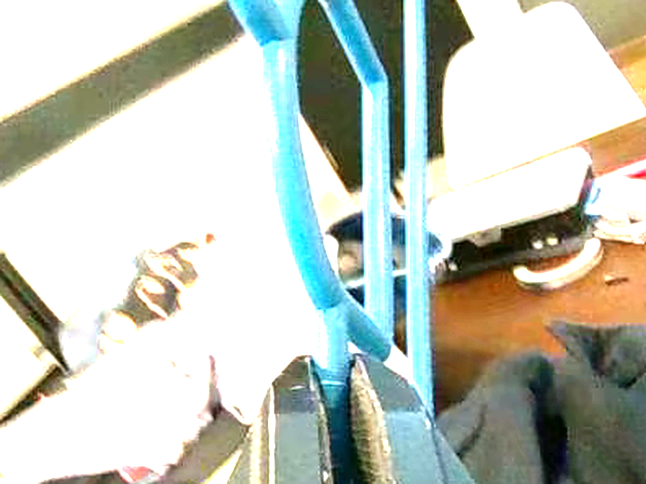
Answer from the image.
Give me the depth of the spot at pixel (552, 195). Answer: 53.9 centimeters
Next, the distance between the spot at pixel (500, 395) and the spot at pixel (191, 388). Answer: 18.1 centimeters
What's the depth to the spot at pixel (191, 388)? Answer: 38.1 centimeters
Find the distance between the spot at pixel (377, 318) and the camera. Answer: 12.8 centimeters
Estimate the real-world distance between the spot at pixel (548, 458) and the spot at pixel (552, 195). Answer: 31.4 centimeters
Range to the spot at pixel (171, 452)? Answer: 36.3 centimeters
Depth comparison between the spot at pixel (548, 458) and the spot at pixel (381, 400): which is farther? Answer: the spot at pixel (548, 458)
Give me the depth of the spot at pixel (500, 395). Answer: 29.1 centimeters
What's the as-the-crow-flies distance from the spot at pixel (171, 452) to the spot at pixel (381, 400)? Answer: 30.6 centimeters
